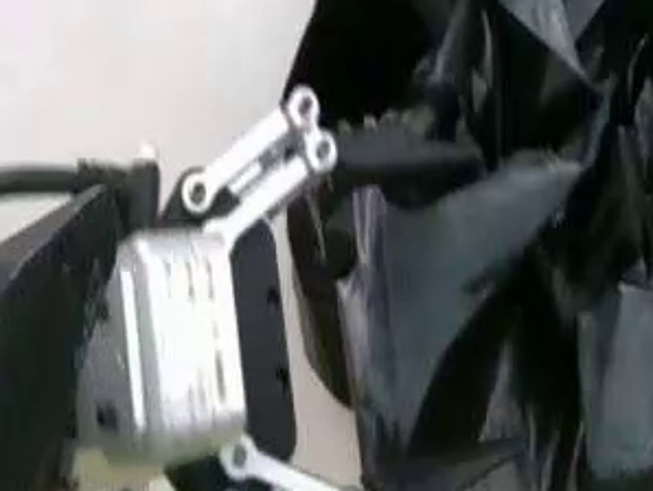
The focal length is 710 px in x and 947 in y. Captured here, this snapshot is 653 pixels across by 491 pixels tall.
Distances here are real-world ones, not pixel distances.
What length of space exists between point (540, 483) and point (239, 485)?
13.6 cm

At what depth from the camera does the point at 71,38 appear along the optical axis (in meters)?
0.562

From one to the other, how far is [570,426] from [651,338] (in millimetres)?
43

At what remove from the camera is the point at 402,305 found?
0.279 meters

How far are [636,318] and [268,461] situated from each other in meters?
0.149

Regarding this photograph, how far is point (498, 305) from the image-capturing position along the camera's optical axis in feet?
0.955

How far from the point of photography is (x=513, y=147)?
0.291 metres

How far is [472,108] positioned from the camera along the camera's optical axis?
28.7cm

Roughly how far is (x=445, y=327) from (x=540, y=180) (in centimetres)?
5.5

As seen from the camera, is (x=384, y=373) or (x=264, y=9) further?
(x=264, y=9)

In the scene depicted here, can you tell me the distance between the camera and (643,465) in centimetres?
27.9

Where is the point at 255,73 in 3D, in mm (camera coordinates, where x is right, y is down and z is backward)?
(-50, -90, -497)

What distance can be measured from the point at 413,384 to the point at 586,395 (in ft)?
0.229

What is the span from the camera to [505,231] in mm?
268

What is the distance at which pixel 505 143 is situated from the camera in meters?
0.293

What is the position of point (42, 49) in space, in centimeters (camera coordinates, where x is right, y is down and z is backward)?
(-23.1, -12.0, -57.7)

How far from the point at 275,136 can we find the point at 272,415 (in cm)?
7.2

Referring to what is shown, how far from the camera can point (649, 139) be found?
28.9 cm

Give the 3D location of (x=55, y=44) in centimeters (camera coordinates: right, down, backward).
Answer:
(-21.7, -12.1, -57.0)
